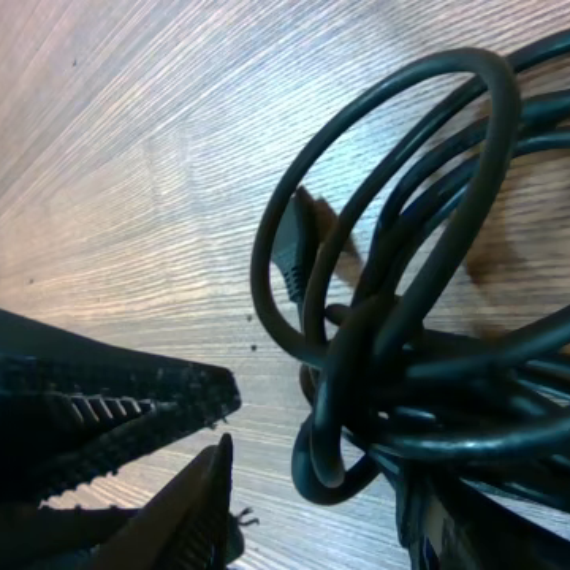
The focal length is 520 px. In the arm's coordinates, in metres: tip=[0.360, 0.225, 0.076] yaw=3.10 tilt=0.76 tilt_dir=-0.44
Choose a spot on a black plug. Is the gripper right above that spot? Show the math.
Black plug: pixel (293, 247)
Going straight down, the gripper lands at: (321, 472)
Error right in the image ≈ -0.078 m
Error up in the image ≈ 0.033 m
Image right, in the arm's axes = (cos(yaw), sin(yaw)) = (cos(3.10), sin(3.10)) = (-0.999, 0.042)
Image up, in the arm's axes = (-sin(yaw), cos(yaw)) = (-0.042, -0.999)
Move = error right × image right + error up × image up = -0.078 × (-0.999, 0.042) + 0.033 × (-0.042, -0.999) = (0.077, -0.036) m
Target = tip + move = (0.360, 0.225) + (0.077, -0.036) = (0.437, 0.189) m
Distance to move = √(0.077² + (-0.036)²) = 0.085 m
Lined up (within 0.02 m)? 0.085 ≥ 0.02, so no
